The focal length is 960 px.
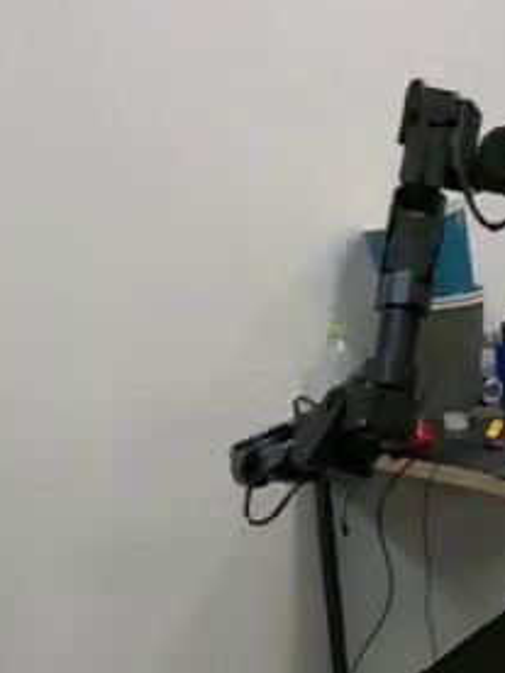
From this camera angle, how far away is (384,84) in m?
1.896

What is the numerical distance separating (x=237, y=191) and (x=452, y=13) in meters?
0.707

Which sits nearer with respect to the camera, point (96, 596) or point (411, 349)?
point (411, 349)

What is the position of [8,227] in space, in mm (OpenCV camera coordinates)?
(-333, -146, 1388)

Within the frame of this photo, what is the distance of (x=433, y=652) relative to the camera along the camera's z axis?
2118 mm

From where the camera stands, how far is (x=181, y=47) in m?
1.570

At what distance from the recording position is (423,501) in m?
2.054

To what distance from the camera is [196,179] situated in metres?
1.601

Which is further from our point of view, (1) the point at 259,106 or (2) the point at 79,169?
(1) the point at 259,106

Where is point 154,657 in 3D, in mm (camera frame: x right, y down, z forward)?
(-165, 541, 1594)

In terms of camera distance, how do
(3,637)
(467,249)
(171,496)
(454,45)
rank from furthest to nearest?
(454,45), (467,249), (171,496), (3,637)

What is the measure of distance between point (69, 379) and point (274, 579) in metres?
0.586

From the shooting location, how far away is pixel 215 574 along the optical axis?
167.3 cm

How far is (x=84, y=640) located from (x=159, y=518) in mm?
228

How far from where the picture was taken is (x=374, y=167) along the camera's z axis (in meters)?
1.893

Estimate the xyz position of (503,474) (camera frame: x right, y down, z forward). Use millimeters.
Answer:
(401, 220, 1492)

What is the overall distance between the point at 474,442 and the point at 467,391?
0.615 ft

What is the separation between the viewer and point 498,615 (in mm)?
2334

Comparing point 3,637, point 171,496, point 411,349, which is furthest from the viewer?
point 171,496

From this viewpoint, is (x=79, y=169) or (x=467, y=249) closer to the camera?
(x=79, y=169)

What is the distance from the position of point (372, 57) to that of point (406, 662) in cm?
126.9

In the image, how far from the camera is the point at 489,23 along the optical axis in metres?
2.114

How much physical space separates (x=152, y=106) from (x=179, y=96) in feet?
0.180
